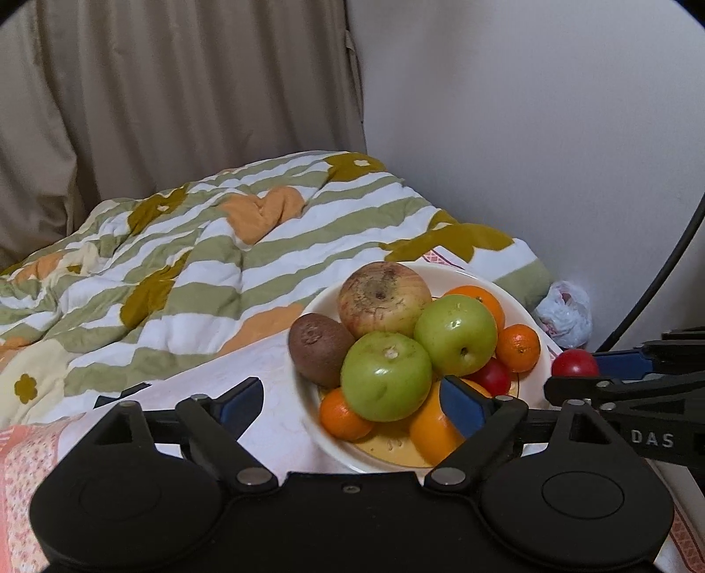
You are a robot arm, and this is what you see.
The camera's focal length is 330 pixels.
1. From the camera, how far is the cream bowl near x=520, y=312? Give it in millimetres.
I'd say 250 mm.
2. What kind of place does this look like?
It looks like a room in a home, with patterned bedding and a curtain in the background.
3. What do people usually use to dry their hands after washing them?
A towel
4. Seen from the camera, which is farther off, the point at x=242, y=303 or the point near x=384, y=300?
The point at x=242, y=303, it's more distant.
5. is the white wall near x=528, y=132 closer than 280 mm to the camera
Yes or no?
no
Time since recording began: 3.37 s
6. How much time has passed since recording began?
It has been 3.37 s since recording began.
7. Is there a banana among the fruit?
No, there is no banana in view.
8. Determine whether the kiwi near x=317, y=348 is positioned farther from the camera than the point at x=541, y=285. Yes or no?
no
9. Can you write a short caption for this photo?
A robot's black gripper reaches toward a bowl of mixed fruit and an onion.
